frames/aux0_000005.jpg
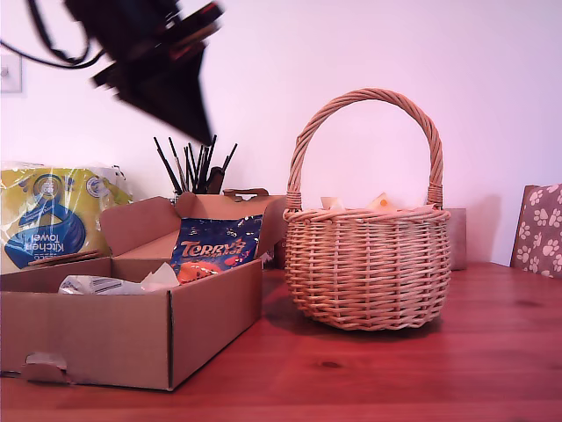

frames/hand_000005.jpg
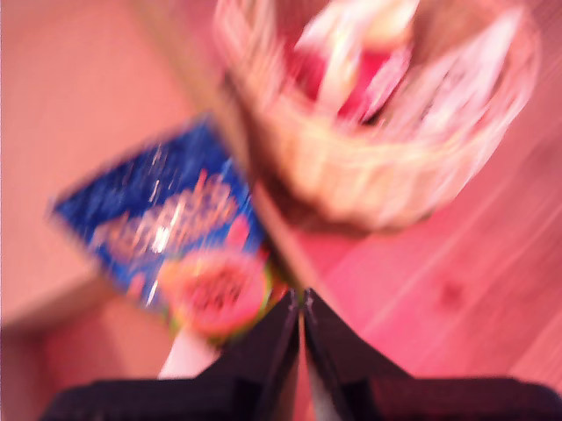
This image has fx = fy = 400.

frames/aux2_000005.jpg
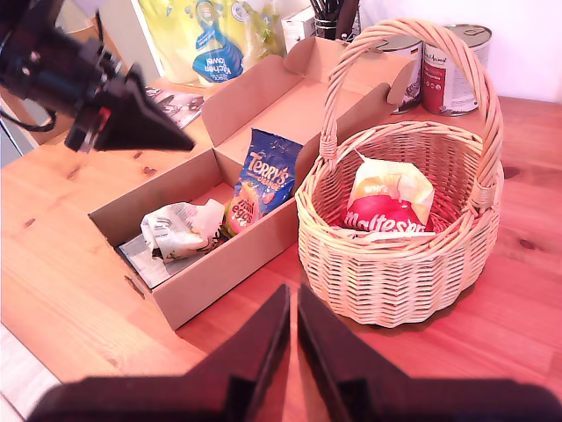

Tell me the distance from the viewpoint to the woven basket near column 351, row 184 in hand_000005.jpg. The depth is 252 mm.
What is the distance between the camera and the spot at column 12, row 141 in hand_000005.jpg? Looks like 265 mm.
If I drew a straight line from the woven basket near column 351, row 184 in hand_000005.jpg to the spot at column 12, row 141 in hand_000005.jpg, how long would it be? Approximately 226 mm.
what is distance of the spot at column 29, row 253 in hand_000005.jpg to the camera It's about 250 mm away.
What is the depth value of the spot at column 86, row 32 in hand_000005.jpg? It's roughly 281 mm from the lens.
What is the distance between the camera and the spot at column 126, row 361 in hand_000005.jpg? 295 mm from the camera.
